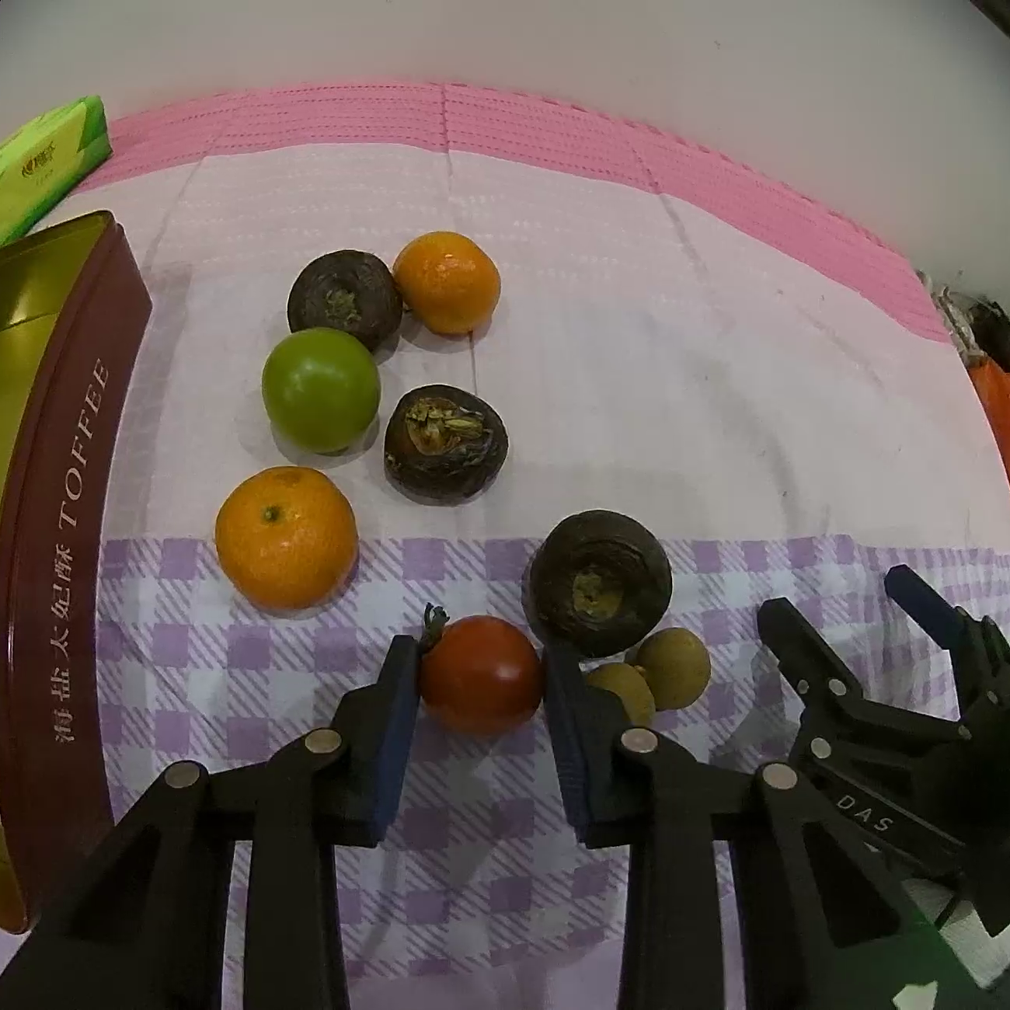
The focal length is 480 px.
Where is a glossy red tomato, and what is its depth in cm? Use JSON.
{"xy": [483, 671], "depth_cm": 10.8}
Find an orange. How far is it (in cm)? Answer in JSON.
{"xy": [284, 531], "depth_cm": 10.8}
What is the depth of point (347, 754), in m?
0.075
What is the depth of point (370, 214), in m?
0.191
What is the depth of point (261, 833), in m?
0.053
